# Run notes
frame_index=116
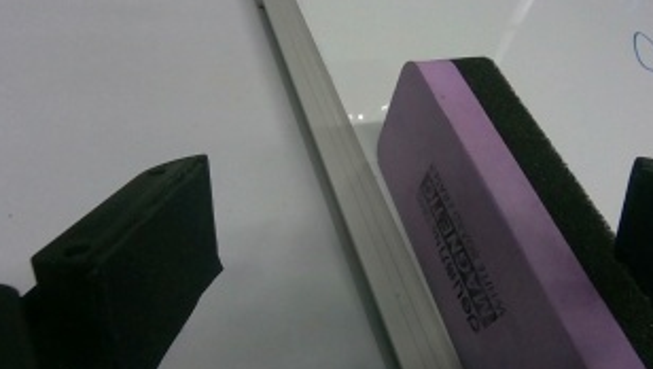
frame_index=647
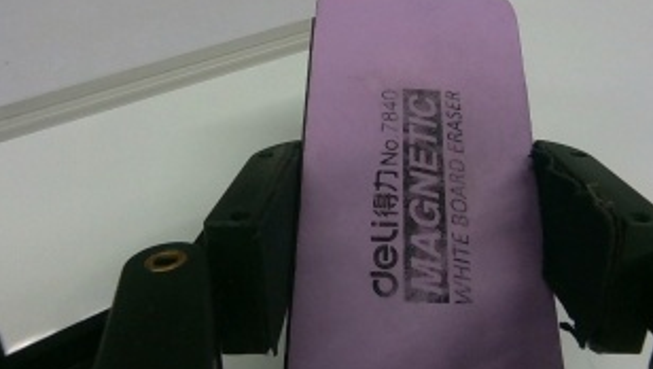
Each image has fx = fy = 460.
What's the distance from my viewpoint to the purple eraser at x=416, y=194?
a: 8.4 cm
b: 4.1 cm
a
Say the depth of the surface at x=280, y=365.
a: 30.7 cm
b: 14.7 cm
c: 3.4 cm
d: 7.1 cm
b
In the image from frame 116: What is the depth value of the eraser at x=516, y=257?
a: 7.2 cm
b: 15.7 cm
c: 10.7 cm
c
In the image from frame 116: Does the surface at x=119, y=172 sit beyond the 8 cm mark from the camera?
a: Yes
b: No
a
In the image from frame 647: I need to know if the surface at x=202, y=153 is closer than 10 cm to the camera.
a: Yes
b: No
b
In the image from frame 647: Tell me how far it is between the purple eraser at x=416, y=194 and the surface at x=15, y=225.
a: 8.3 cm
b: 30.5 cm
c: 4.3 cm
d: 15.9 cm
d
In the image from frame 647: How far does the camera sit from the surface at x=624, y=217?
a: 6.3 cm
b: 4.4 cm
a
